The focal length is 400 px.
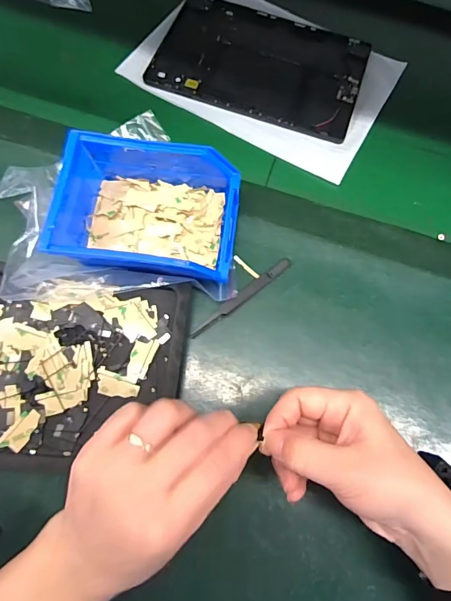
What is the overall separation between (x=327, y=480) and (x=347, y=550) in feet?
0.449

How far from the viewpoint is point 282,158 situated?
423mm

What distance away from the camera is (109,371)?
35.3 cm

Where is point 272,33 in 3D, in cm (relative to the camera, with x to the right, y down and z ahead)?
(6.1, -34.1, 47.4)

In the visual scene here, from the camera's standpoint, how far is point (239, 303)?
1.209 ft

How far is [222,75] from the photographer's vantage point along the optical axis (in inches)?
17.97

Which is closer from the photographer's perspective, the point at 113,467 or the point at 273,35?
the point at 113,467

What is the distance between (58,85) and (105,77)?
0.189 feet

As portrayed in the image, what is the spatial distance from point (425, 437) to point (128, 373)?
0.258 metres

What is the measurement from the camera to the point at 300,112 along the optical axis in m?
0.438

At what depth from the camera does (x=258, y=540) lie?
1.086 feet

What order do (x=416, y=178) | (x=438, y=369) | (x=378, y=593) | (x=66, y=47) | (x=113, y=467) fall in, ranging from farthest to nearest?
1. (x=66, y=47)
2. (x=416, y=178)
3. (x=438, y=369)
4. (x=378, y=593)
5. (x=113, y=467)

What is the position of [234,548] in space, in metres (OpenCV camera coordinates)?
(0.011, 0.191, 0.335)

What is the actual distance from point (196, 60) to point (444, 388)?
449 millimetres

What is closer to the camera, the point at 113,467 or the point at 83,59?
the point at 113,467

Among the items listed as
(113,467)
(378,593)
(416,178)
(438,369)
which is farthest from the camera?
(416,178)

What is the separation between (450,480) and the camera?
0.946 feet

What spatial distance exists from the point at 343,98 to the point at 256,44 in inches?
5.25

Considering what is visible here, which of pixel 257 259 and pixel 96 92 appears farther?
pixel 96 92

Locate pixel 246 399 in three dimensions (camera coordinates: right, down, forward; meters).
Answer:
(0.021, 0.082, 0.355)

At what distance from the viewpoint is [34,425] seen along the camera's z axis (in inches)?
13.69

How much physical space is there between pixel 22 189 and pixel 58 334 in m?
0.123

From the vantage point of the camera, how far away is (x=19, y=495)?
0.336 meters
